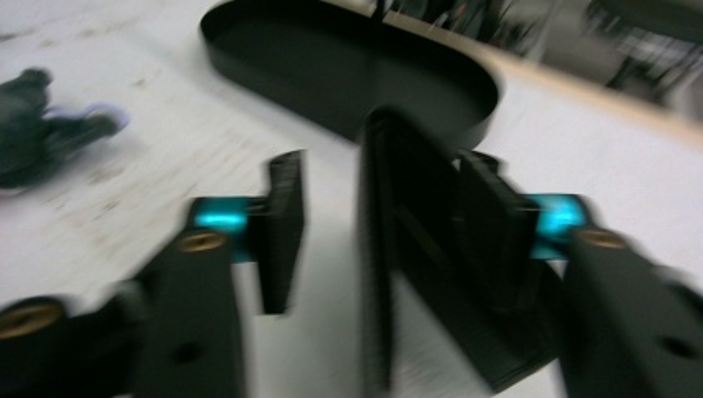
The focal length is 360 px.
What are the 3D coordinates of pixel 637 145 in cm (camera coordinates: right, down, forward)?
(24.3, -4.5, 30.3)

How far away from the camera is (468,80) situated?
1.103ft

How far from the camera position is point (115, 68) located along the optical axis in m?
0.334

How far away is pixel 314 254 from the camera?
217 mm

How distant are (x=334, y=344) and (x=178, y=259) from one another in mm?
133

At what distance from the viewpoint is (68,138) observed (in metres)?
0.228

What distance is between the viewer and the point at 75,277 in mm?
199

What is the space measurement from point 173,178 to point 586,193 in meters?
0.297

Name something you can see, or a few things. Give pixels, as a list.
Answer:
- panel [415,249]

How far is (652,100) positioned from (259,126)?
6.007 ft

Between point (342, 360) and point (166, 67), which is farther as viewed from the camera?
point (166, 67)

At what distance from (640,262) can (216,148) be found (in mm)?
263

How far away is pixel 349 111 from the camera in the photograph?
26.3 centimetres

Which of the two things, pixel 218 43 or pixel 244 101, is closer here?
pixel 244 101

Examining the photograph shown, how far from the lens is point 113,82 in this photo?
0.321 m

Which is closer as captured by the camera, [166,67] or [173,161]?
[173,161]

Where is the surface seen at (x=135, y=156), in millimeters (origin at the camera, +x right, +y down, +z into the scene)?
(-158, -31, 262)

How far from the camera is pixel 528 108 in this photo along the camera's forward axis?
1.079ft
